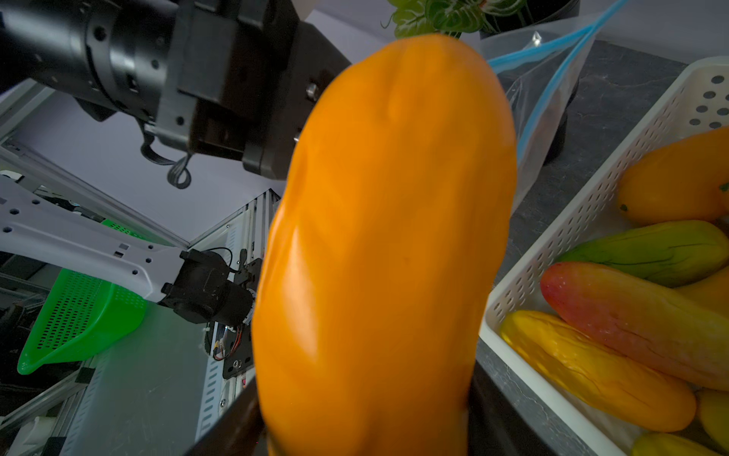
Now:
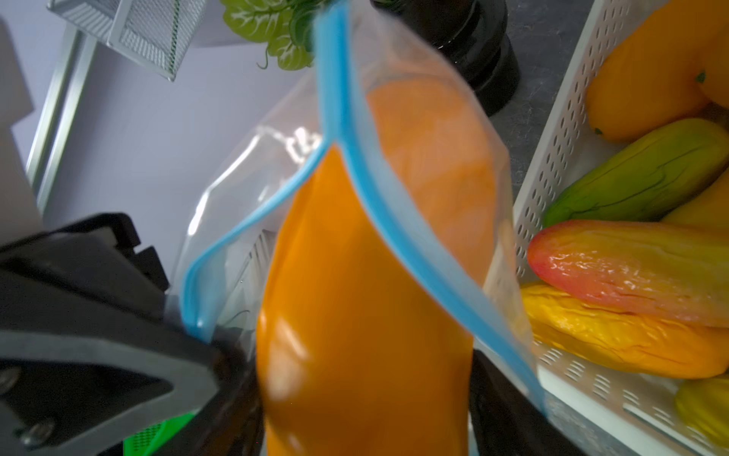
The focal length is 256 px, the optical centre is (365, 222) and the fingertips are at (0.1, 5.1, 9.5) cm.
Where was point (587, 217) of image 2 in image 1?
[602, 264]
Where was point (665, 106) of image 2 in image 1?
[685, 206]
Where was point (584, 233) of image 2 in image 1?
[601, 270]
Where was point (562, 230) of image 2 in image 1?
[580, 264]
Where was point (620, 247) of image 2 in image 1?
[630, 290]
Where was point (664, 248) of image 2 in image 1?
[668, 299]
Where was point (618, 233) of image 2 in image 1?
[631, 278]
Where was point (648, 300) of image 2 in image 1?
[642, 340]
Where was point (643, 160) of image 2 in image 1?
[659, 238]
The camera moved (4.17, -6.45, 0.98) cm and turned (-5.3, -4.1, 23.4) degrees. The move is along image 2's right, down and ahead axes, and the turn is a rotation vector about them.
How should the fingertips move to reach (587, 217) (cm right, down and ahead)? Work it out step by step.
Match in image 1: (602, 264)
Lens distortion: small
Corrected for the turn = (602, 264) rotated by (5.3, 4.1, -23.4) degrees = (632, 134)
Parallax in y = 134 − 217 = -83 px
Pixels from centre = 134 − 222 = -88 px
Depth = (focal length × move down − pixels from centre × move ahead) ÷ parallax = (256 × (-6.45) − (-88) × 0.98) ÷ (-83) = (-1651.2 − (-86.24)) ÷ (-83) = -1564.96 ÷ (-83) = 18.9 cm
Right of the camera = (x − centre x) × depth ÷ focal length = (587 − 365) × 18.9 ÷ 256 = 16.4 cm
Down from the camera = (y − centre y) × depth ÷ focal length = (217 − 222) × 18.9 ÷ 256 = -0.4 cm
From the fingertips = (right, down, depth) − fingertips = (16.4, -0.4, 18.9) − (0.1, 5.1, 9.5) = (16.3, -5.5, 9.4) cm
Between the fingers? no
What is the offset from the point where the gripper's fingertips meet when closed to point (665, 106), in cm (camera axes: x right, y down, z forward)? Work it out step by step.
Match in image 1: (685, 206)
Lens distortion: small, but non-square pixels can throw off triangulation
Estimated depth ≈ 18.0 cm
Right of the camera ≈ 21.2 cm
Down from the camera ≈ -7.6 cm
From the fingertips = (right, down, depth) − fingertips = (21.2, -7.6, 18.0) − (0.1, 5.1, 9.5) = (21.1, -12.7, 8.5) cm
Between the fingers? no
